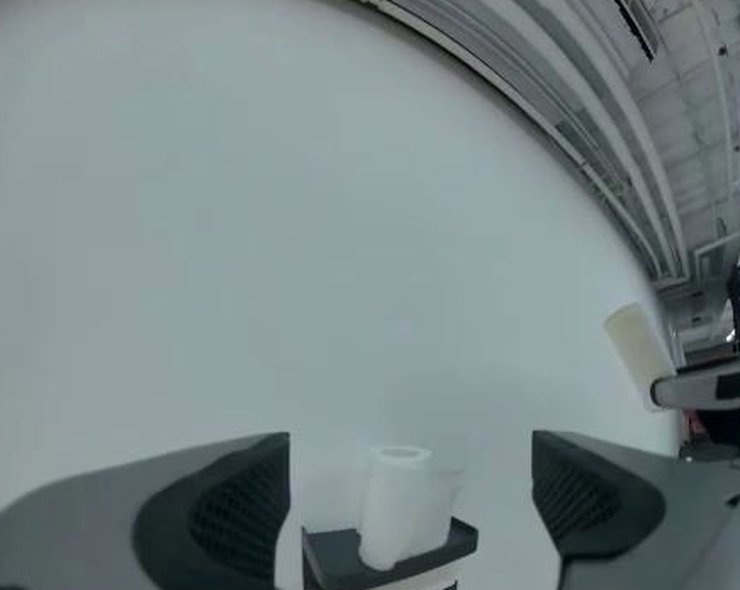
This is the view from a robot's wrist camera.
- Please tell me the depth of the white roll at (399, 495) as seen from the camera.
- 169 mm
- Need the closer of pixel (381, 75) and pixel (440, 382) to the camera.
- pixel (440, 382)
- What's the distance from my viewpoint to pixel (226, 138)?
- 312 mm
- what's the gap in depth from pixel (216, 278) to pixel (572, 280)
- 383 mm
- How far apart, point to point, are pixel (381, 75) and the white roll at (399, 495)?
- 805 mm
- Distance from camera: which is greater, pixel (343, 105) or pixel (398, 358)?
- pixel (343, 105)
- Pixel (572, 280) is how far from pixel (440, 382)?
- 638 mm
